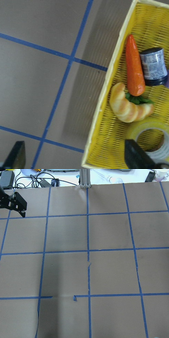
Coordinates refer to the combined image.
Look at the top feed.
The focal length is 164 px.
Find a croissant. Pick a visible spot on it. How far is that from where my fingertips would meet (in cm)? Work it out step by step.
Where the fingertips would meet: pixel (73, 143), depth ≈ 16.0 cm
Croissant: pixel (124, 106), depth ≈ 38.6 cm
Ahead = object depth − fingertip depth = 38.6 − 16.0 = 22.6 cm
Right of the fingertips ≈ 13.6 cm
Down from the fingertips ≈ -0.7 cm
Straight-line distance = √(ahead² + right² + down²) = √(22.6² + 13.6² + (-0.7)²) = 26.4 cm
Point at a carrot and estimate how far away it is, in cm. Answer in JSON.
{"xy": [134, 68], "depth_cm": 37.3}
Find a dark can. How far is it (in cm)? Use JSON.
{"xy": [153, 67], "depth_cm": 36.0}
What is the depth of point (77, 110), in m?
0.437
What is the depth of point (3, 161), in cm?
48.1
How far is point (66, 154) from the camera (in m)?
0.472
